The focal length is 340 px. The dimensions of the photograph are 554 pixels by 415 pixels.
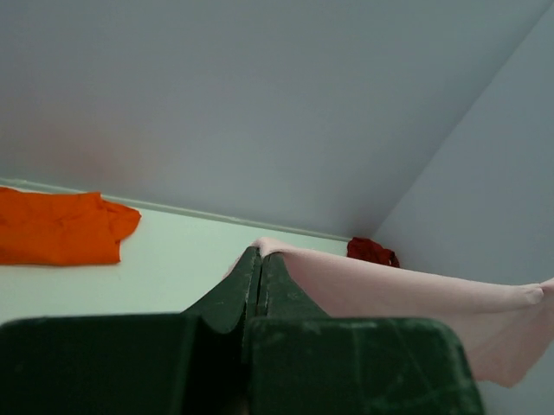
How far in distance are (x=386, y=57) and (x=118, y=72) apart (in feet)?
2.056

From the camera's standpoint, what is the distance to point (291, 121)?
0.884m

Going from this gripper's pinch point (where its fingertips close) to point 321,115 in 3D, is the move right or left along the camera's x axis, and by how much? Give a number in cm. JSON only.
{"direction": "right", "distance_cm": 11.7}

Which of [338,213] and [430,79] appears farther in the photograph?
[338,213]

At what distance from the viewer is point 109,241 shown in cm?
70.4

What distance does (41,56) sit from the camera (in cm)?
64.4

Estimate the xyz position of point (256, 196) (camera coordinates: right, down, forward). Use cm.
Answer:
(-6.9, -4.7, 101.5)

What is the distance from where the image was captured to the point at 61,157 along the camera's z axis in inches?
30.64

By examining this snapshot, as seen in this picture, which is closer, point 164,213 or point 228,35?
point 228,35

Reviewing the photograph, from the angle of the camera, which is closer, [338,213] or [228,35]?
[228,35]

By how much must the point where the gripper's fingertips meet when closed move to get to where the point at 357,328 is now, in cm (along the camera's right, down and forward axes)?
(1.3, -0.5, -11.7)

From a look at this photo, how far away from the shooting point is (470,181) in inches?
39.01

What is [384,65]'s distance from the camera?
85.3cm

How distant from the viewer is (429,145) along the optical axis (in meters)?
1.077

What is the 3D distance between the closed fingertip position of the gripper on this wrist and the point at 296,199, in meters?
0.919

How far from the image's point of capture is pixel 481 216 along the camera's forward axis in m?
0.944

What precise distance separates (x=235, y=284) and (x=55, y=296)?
642 mm

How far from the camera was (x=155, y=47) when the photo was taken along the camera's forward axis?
0.687m

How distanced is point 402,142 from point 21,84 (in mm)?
963

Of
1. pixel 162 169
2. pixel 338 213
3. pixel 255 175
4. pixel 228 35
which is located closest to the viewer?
pixel 228 35

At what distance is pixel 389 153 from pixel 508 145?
0.315 m

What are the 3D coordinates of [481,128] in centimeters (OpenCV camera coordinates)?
(59.4, -24.7, 98.6)

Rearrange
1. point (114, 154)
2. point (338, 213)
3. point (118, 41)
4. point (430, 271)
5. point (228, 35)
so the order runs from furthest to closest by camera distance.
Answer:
point (338, 213) → point (430, 271) → point (114, 154) → point (228, 35) → point (118, 41)

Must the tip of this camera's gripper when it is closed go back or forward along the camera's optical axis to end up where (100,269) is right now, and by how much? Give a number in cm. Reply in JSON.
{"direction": "forward", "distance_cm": 53.0}

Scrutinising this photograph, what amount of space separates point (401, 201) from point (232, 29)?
0.808 metres

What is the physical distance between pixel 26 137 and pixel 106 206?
21.7cm

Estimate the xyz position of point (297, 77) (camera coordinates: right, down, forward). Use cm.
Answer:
(4.3, -32.5, 81.2)
